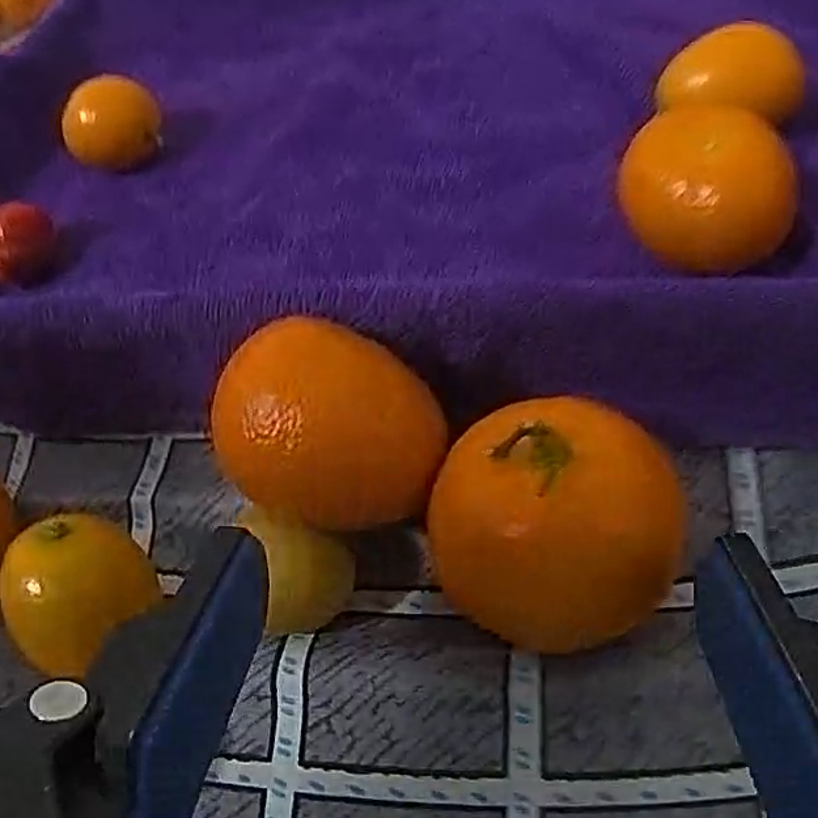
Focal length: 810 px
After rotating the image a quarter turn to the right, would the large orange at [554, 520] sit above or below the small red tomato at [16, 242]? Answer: below
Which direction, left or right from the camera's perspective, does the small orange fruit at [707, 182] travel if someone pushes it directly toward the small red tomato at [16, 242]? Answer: left
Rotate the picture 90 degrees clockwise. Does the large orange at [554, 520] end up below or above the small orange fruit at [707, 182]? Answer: above
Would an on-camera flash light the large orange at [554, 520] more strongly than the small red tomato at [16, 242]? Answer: yes
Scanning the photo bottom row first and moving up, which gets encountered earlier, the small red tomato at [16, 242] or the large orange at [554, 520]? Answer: the large orange
